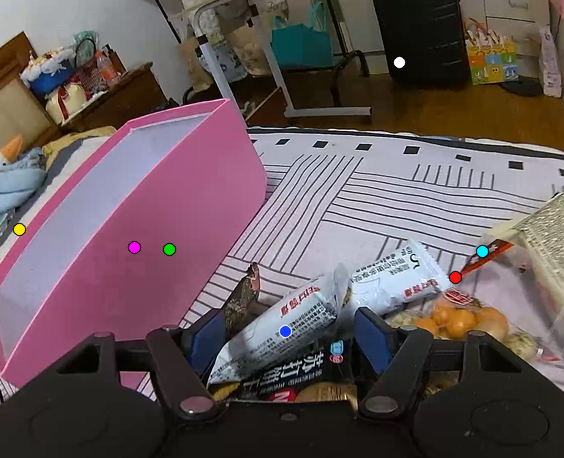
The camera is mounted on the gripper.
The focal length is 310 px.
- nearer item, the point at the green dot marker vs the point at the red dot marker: The point at the red dot marker.
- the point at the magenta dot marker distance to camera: 21 cm.
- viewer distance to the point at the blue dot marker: 15 cm.
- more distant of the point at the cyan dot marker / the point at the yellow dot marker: The point at the yellow dot marker.
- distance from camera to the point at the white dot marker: 116 cm.
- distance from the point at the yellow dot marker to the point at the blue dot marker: 89 cm.
